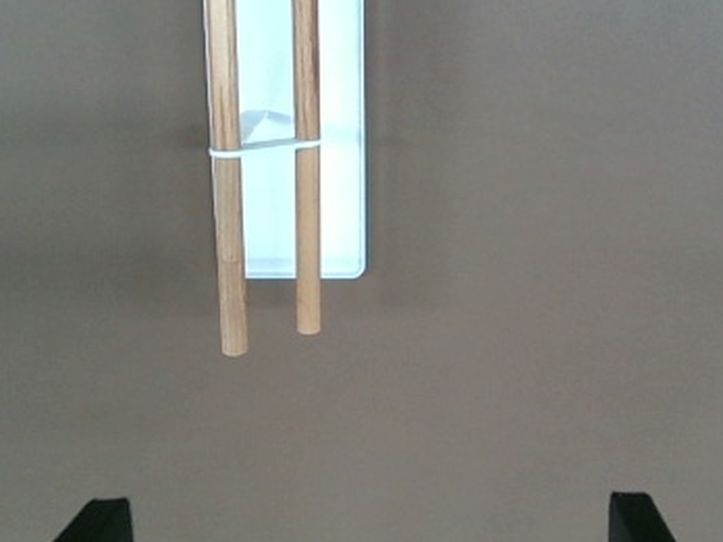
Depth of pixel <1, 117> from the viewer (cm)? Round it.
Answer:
57cm
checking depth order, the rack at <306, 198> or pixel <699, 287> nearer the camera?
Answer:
The rack at <306, 198>
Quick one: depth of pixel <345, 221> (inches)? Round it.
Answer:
23in
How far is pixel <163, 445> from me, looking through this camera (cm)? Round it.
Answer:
66cm
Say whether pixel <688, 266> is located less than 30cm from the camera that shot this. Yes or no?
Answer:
No
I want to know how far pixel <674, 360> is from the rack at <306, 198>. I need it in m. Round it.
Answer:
0.33m
